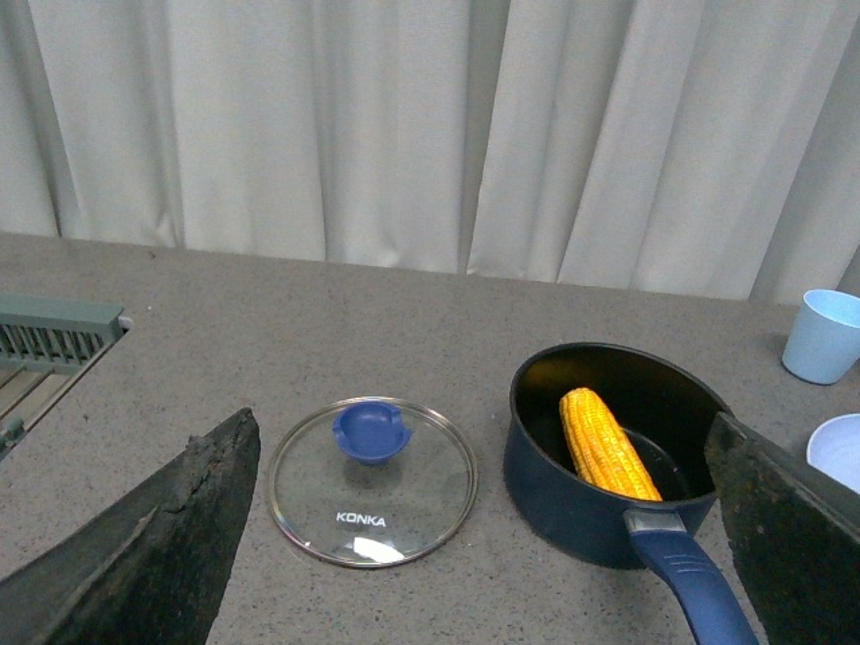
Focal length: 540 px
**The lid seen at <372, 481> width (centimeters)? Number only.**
16.7

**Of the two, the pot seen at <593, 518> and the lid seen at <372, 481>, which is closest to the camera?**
pot

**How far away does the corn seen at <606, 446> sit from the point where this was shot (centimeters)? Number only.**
39.8

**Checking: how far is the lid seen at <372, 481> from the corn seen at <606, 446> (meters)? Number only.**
0.184

